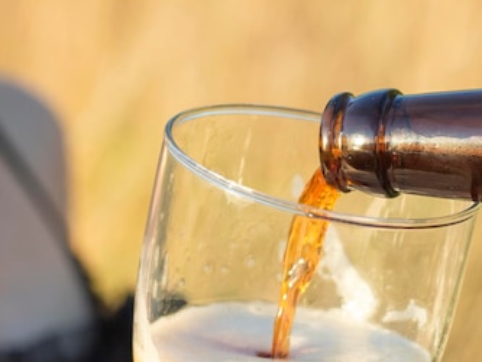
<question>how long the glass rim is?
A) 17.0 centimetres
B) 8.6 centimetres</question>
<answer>B) 8.6 centimetres</answer>
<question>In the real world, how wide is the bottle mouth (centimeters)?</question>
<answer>2.3 centimetres</answer>
